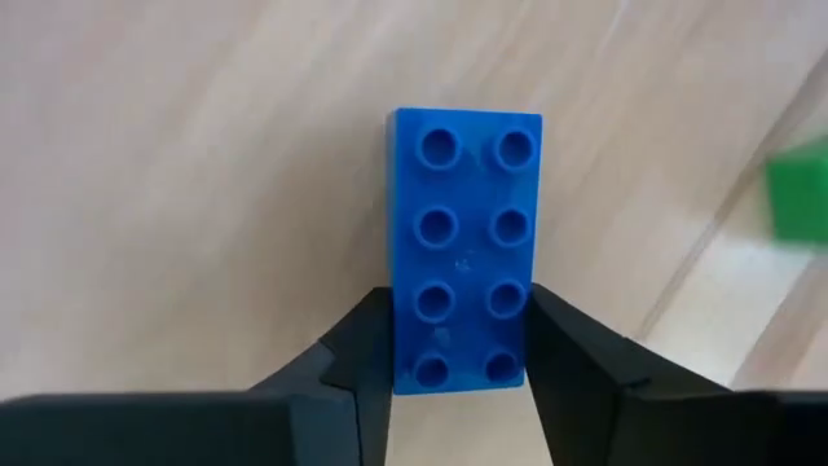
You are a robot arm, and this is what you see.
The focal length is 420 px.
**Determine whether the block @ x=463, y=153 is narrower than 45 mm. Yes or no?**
Yes.

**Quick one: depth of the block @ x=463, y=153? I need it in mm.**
90 mm.

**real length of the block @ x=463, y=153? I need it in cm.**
6.2 cm.

